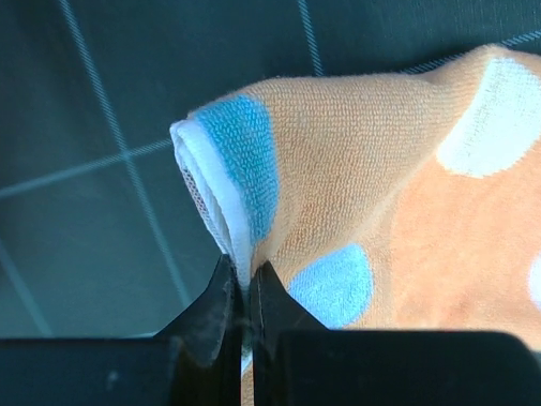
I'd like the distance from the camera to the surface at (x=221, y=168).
0.110 meters.

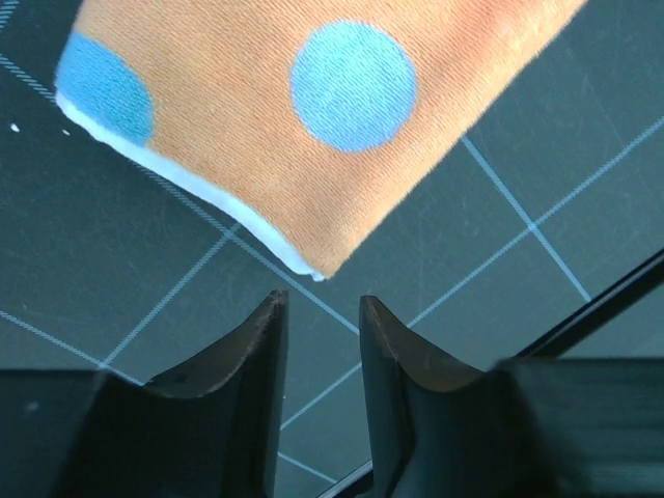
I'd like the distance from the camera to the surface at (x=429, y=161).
0.154 meters.

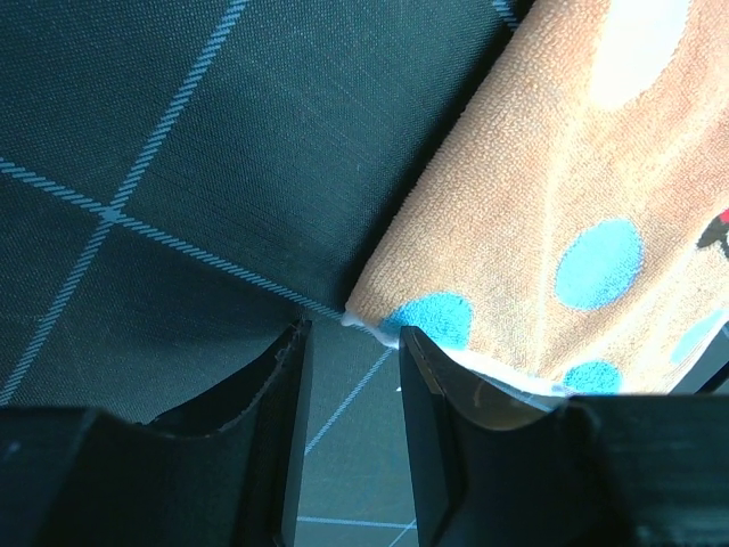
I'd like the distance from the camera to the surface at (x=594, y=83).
0.135 meters.

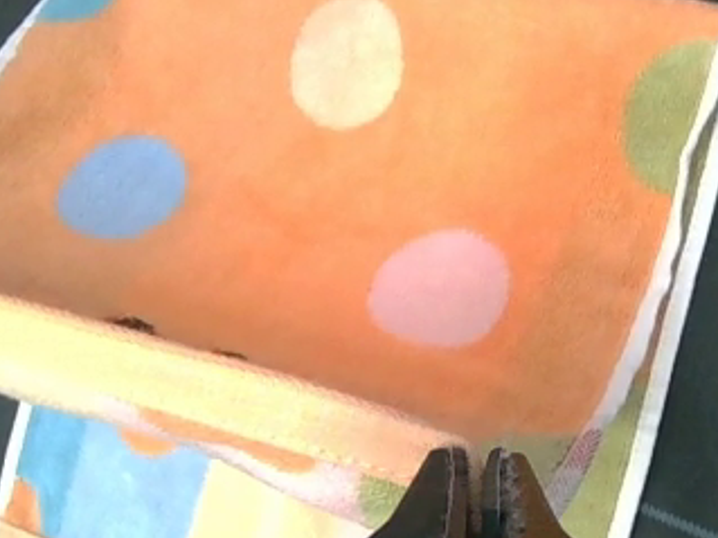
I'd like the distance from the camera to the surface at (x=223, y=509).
0.317 meters.

